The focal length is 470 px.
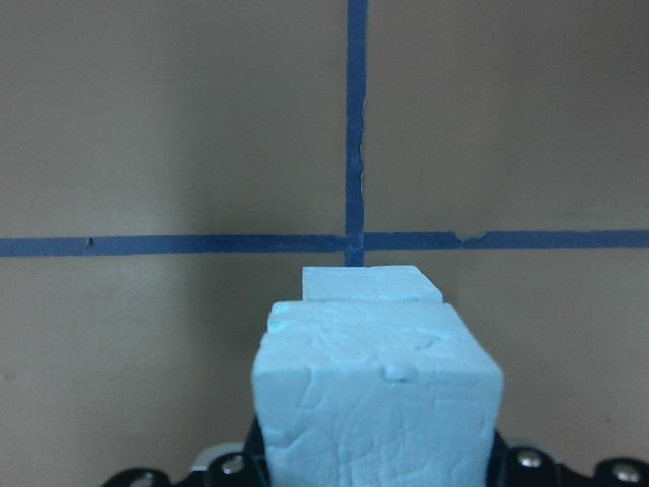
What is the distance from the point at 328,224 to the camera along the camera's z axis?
9.77 inches

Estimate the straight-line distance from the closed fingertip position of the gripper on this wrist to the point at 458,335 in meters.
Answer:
0.051

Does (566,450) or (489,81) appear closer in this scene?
(489,81)

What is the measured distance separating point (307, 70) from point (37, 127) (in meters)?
0.139

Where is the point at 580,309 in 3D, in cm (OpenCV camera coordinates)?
(14.1, 3.6, 26.2)

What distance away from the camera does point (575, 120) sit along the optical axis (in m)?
0.243

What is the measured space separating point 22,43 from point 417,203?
0.211 meters

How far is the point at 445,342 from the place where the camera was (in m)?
0.125

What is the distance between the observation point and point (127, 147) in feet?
0.781

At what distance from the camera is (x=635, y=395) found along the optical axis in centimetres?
27.2

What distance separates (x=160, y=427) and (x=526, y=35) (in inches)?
11.25

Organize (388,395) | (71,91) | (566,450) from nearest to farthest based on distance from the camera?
(388,395) < (71,91) < (566,450)

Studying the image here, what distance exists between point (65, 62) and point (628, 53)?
282mm

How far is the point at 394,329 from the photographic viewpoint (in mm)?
134

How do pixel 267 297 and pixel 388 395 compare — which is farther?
pixel 267 297

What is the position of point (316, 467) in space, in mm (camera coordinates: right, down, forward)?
(-2, 53, 113)

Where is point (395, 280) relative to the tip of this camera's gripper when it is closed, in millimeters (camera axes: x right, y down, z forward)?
(18, -42, 48)

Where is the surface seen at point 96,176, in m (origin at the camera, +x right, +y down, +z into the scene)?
(-0.118, -0.035, 0.240)

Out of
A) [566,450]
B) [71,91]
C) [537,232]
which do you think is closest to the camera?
[71,91]

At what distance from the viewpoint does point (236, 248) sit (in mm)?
249

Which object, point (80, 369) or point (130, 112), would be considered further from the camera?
point (80, 369)

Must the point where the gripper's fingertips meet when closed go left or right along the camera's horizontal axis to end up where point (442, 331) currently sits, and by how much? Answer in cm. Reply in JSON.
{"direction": "right", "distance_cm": 2.0}

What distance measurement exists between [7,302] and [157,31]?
0.531ft

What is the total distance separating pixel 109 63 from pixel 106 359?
0.155 metres

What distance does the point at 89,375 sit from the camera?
0.846ft

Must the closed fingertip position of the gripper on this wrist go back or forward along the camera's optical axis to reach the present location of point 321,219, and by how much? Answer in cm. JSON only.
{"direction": "forward", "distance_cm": 8.7}

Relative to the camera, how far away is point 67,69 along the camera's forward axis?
23.1 centimetres
